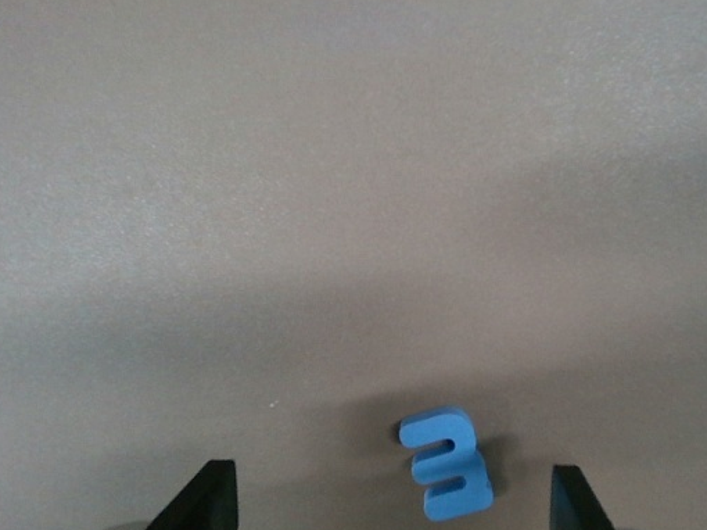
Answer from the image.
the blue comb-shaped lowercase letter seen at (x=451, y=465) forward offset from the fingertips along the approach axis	15 millimeters
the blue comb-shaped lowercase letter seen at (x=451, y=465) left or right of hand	right
